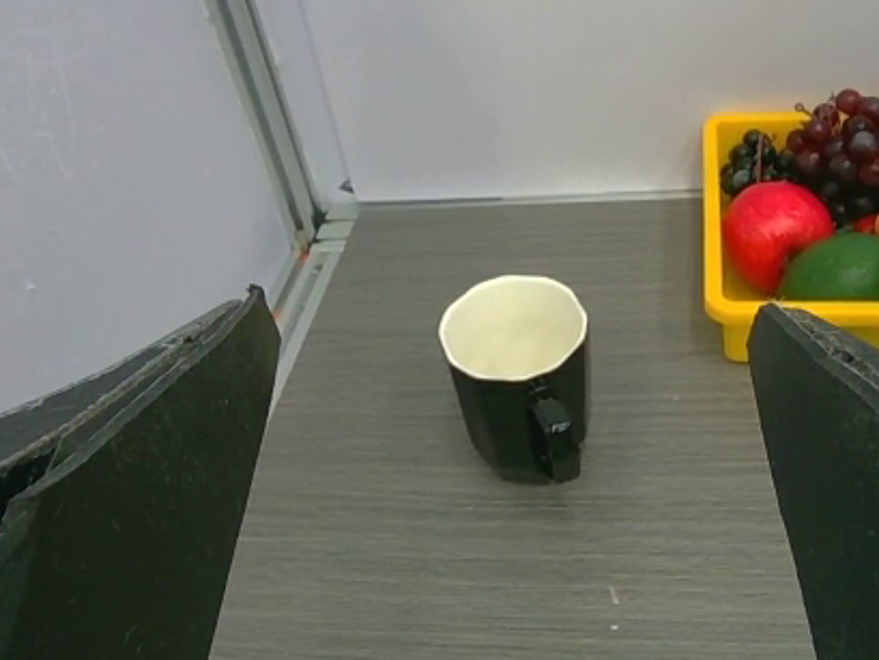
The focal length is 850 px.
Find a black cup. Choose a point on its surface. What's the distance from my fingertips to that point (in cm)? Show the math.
Where the fingertips would meet: pixel (518, 327), depth ~ 14.9 cm
Black cup: pixel (514, 336), depth ~ 51.4 cm
Forward = object depth - fingertip depth = 51.4 - 14.9 = 36.5 cm
Right of the fingertips ~ -1.0 cm
Down from the fingertips ~ 5.0 cm
Distance = sqrt(forward**2 + right**2 + down**2) = sqrt(36.5**2 + (-1.0)**2 + 5.0**2) = 36.9 cm
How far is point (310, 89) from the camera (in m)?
0.738
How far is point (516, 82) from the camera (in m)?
0.718
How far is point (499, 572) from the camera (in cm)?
47.0
